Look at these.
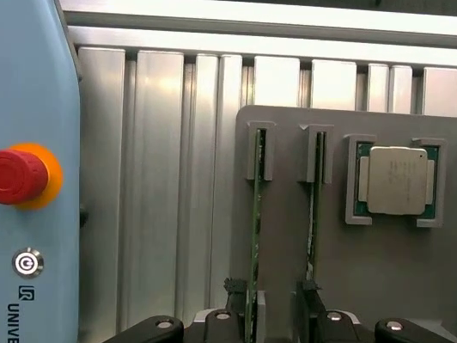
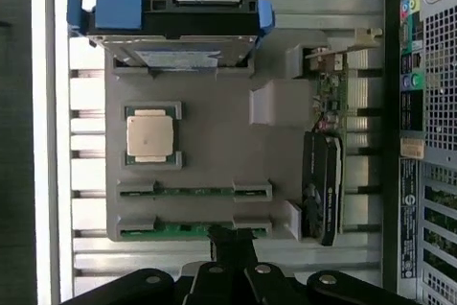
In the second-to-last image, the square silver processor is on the right.
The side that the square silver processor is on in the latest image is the left.
